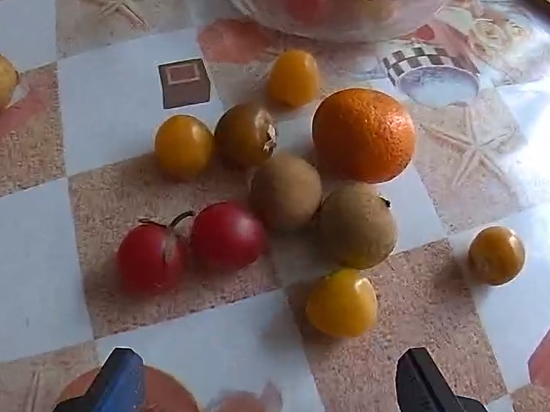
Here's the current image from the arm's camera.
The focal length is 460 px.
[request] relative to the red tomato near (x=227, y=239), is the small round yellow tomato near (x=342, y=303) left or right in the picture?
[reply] right
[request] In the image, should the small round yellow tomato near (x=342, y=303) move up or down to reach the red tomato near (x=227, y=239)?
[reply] up
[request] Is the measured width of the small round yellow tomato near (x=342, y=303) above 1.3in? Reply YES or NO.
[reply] NO
